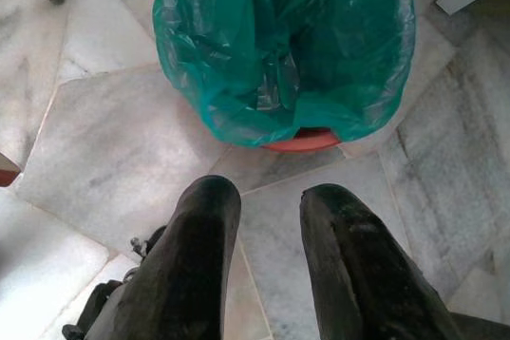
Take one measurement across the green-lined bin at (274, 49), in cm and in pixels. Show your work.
Actual span ≈ 26.8 cm
Edge pixels: (157, 49), (413, 49)
Apparent span = 413 - 157 = 256 px
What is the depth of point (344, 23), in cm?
47.3
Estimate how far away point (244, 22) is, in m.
0.41
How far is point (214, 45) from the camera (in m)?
0.39
